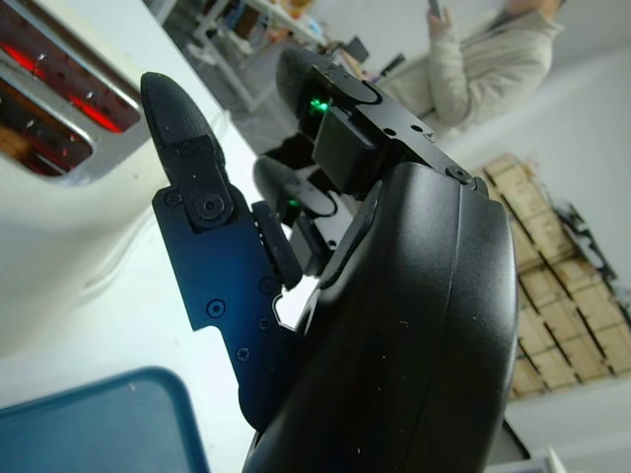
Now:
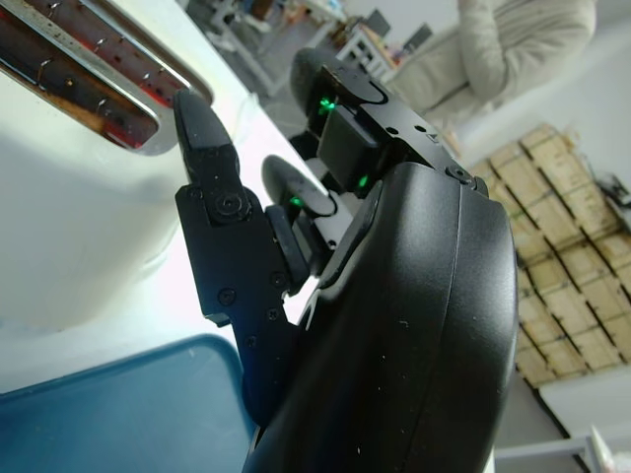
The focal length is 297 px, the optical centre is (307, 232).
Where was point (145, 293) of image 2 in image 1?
[84, 320]
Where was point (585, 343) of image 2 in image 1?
[543, 363]
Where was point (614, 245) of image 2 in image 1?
[570, 270]
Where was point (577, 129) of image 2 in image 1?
[536, 160]
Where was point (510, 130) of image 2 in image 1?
[474, 157]
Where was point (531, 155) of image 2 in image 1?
[495, 182]
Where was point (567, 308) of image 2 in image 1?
[526, 329]
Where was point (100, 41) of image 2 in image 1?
[40, 58]
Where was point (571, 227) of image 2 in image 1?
[530, 251]
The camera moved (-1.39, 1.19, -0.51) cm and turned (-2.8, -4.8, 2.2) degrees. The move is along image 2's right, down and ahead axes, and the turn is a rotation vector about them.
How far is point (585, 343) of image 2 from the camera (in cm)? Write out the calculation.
In image 1: (543, 363)
Lens distortion: small
Without the rotation = (543, 363) rotated by (2.8, 4.8, -2.2) degrees = (586, 345)
Shift in y = 345 - 343 = 2 px, too small to triangulate
Depth ≈ 252.5 cm
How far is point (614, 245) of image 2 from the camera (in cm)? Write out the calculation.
In image 1: (570, 270)
Lens distortion: too large to triangulate
Depth ≈ 240.1 cm
